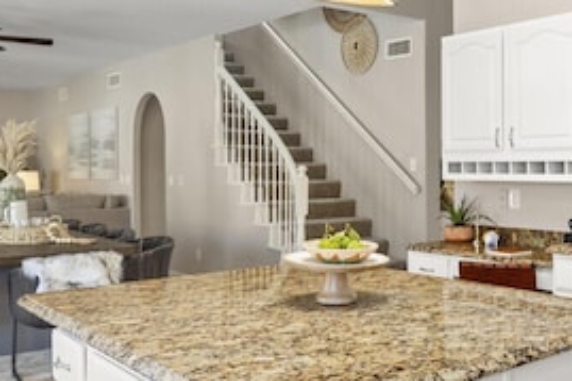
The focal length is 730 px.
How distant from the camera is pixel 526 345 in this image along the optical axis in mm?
1667

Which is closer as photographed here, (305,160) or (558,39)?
(558,39)

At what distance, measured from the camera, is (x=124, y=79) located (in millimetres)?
10533

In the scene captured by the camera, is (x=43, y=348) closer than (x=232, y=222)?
Yes

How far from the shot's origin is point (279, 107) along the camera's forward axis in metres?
9.36

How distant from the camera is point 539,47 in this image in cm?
395

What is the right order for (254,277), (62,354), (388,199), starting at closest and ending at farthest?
(62,354) → (254,277) → (388,199)

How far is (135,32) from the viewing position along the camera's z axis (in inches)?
322

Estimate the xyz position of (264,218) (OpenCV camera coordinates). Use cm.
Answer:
(-19, 28, 738)

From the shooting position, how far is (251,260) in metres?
8.03

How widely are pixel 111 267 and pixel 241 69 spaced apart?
560 cm

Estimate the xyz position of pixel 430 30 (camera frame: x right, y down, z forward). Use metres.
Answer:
(1.31, -1.43, 6.51)

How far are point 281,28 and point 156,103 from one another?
2.47 metres

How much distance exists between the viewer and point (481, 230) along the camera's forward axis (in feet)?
15.1

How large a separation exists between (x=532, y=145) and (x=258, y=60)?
6.24 m

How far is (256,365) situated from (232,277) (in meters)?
1.24

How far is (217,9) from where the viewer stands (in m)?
6.88

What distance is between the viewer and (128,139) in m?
10.4

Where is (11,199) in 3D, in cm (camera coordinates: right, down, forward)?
(-202, 7, 578)

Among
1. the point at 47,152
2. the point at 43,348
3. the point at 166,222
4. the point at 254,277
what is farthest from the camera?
the point at 47,152

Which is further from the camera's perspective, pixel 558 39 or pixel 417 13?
pixel 417 13

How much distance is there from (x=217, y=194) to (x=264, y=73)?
1986 millimetres

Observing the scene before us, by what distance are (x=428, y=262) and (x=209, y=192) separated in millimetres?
4807
